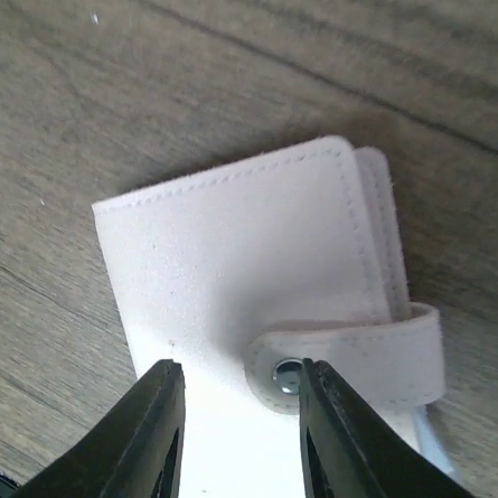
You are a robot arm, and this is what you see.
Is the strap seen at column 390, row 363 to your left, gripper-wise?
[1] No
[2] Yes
[1]
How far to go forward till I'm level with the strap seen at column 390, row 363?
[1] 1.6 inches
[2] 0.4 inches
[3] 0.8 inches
[2]
